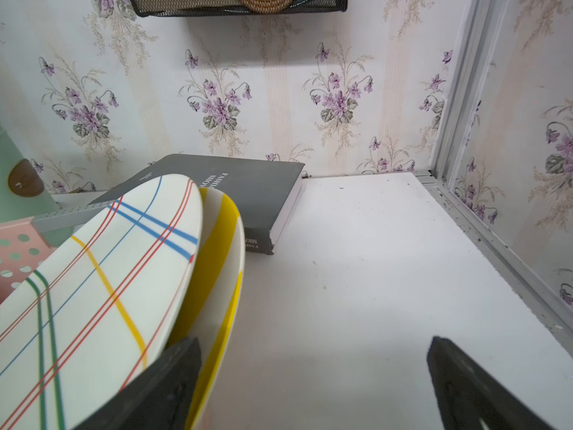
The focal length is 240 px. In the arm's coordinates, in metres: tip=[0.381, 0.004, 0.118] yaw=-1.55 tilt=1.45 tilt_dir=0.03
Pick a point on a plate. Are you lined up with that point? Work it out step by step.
Plate: at (78, 329)
Where the gripper would land if lowered vertically: below the image
Offset right in the image ≈ -0.139 m
Offset up in the image ≈ 0.031 m
Image right, in the arm's axes = (cos(yaw), sin(yaw)) = (cos(-1.55), sin(-1.55)) = (0.021, -1.000)
Image up, in the arm's axes = (-sin(yaw), cos(yaw)) = (1.000, 0.021)
Move = offset right · image right + offset up · image up = -0.139 · (0.021, -1.000) + 0.031 · (1.000, 0.021) = (0.028, 0.140) m
Target = tip + move = (0.381, 0.004) + (0.028, 0.140) = (0.409, 0.144) m
Distance to move = √(0.028² + 0.140²) = 0.143 m
Lined up (within 0.02 m)? 0.143 ≥ 0.02, so no
